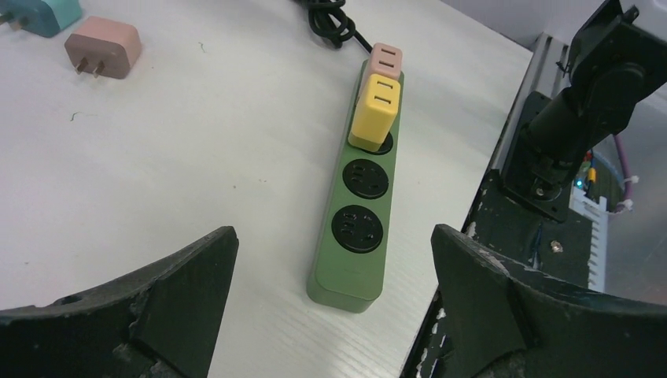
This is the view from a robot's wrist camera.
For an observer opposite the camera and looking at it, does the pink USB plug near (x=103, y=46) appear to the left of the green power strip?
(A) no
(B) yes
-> (A)
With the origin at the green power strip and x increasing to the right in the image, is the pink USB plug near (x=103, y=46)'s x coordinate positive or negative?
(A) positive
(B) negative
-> (B)
